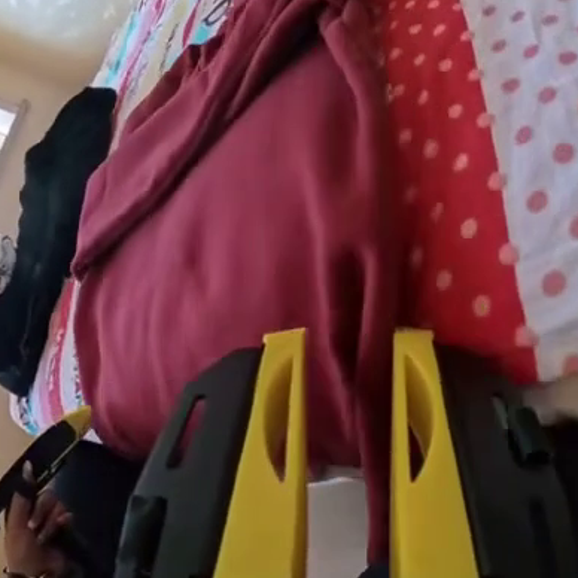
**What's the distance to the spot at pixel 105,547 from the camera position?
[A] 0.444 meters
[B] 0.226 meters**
A

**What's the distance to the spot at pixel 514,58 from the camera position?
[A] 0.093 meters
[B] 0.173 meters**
B

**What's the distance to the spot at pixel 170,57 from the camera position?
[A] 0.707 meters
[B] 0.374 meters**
A

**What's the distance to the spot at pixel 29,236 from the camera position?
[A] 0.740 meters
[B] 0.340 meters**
A

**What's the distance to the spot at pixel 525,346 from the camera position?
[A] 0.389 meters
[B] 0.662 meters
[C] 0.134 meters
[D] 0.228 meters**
C

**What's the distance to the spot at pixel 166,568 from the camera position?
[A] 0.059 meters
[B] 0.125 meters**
A

